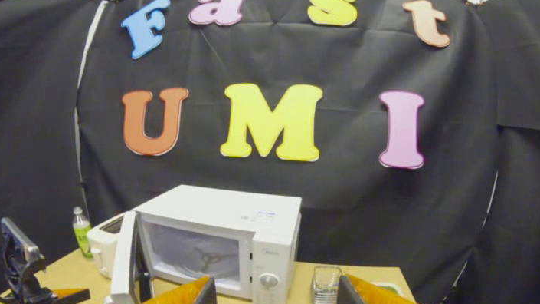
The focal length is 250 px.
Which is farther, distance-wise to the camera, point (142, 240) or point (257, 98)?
point (257, 98)

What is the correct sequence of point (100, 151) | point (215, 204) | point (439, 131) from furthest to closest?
point (100, 151), point (439, 131), point (215, 204)

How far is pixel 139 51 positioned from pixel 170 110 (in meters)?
0.37

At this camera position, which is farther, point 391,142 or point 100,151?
point 100,151

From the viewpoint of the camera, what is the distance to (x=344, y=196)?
843 millimetres

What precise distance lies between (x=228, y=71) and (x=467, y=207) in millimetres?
1125

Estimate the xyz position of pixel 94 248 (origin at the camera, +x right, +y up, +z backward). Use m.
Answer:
(-0.495, -0.281, -0.502)

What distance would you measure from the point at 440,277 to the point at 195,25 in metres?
1.62

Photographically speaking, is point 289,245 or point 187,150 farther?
point 187,150

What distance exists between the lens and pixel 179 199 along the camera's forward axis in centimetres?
69.0

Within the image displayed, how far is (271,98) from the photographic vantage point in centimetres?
89.1

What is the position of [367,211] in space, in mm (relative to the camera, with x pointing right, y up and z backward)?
(361, -239, -826)

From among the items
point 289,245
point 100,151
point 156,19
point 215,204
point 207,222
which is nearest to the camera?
point 289,245

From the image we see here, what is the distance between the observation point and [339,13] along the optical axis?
811mm

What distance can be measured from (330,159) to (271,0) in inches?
31.05

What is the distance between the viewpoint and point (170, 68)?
0.89 metres

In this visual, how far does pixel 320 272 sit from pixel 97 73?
1.37 m

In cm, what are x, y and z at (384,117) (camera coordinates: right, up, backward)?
(41.0, 15.4, -80.8)

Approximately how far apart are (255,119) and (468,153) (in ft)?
2.77

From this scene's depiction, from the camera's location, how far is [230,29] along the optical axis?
86.8 cm

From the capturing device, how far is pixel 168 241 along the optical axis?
63.6cm

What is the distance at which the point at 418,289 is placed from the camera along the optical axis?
0.77 m

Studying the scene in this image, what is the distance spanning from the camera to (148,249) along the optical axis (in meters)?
0.56
